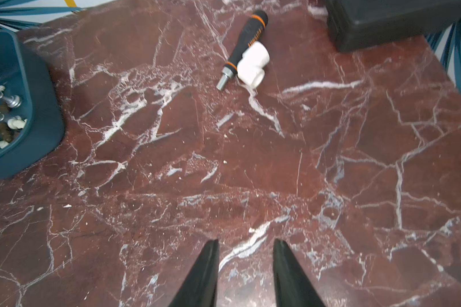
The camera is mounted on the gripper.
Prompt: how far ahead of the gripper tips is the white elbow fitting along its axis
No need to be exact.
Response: 11 in

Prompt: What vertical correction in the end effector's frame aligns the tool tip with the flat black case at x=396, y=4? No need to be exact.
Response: up by 5 in

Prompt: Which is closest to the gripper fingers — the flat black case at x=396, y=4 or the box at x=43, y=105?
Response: the flat black case

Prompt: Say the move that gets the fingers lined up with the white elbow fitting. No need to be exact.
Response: right by 0 in, up by 2 in

